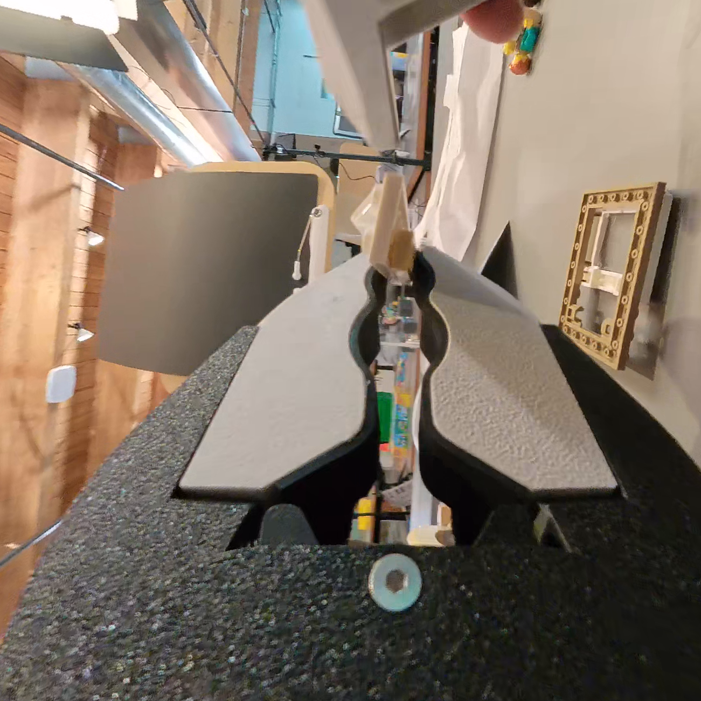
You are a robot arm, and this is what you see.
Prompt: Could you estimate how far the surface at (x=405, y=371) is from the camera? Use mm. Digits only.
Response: 2064

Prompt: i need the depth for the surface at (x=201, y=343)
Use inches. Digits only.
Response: 25.0

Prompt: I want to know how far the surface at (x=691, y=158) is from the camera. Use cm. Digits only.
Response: 11.8

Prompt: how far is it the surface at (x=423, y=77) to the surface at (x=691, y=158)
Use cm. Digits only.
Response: 186.6

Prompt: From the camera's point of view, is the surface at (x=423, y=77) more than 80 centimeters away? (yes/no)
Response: Yes

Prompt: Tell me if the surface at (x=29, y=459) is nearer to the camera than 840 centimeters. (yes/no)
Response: Yes

